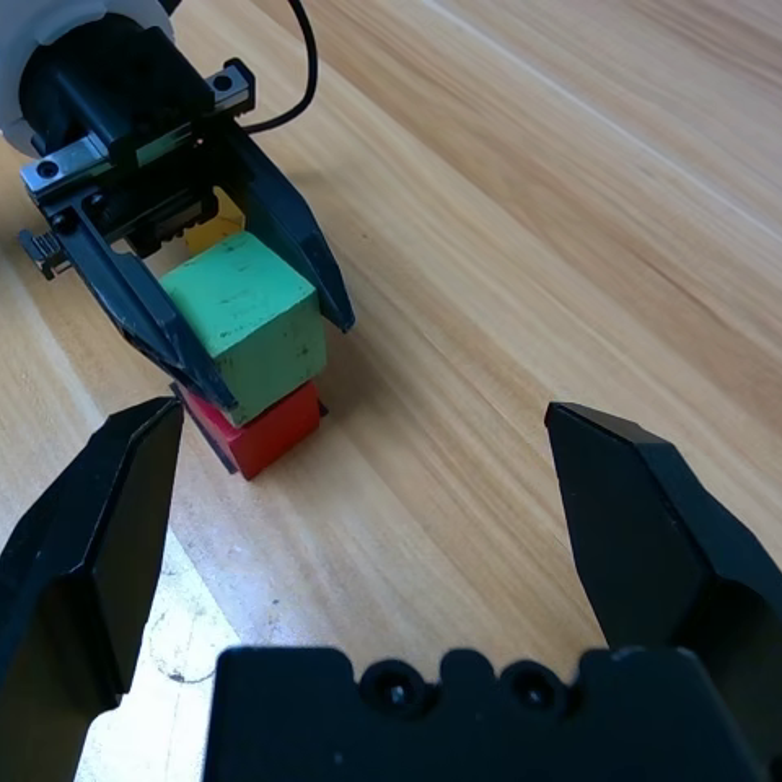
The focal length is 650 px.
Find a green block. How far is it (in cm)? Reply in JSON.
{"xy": [246, 320], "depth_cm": 19.9}
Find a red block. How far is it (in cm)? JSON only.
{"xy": [277, 434], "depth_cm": 25.3}
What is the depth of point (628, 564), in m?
0.10
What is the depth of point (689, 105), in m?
0.35
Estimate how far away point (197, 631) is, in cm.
23.5
